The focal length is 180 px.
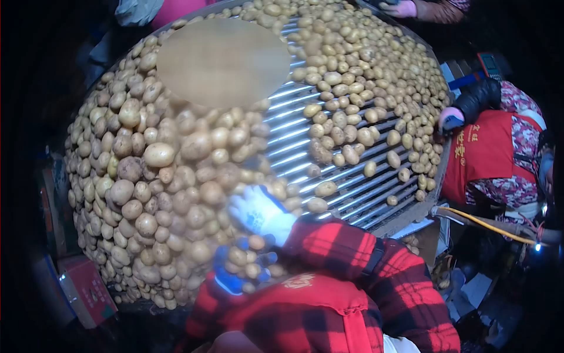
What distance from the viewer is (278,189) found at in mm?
417

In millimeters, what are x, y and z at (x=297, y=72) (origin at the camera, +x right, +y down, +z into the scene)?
(14, -306, 446)

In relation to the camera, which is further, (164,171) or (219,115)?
(219,115)

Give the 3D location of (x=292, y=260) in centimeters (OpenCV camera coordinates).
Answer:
(0.0, 21.2, 44.9)

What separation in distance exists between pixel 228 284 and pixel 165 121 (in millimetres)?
359

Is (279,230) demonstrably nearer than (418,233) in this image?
Yes

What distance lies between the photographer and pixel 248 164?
41.8 centimetres

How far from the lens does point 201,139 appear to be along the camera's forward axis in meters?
0.300

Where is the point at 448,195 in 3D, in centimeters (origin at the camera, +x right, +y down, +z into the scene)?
(67.9, 6.5, 56.2)

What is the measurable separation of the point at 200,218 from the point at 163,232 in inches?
3.51

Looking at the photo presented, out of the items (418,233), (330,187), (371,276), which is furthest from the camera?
(418,233)

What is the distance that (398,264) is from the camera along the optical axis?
0.237 meters

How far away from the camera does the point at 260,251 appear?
30.2cm

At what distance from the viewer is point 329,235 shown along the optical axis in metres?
0.295

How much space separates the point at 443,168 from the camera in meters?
0.500

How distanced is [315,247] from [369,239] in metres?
0.097

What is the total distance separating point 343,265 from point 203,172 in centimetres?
31.3

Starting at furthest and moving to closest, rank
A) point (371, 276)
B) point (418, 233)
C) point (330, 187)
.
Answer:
point (418, 233) → point (330, 187) → point (371, 276)

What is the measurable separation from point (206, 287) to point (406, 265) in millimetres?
376

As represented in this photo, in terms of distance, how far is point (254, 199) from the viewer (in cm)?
34.0

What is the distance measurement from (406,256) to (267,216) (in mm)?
263

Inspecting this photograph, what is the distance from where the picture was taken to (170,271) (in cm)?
30.9

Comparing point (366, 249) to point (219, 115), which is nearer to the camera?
point (366, 249)
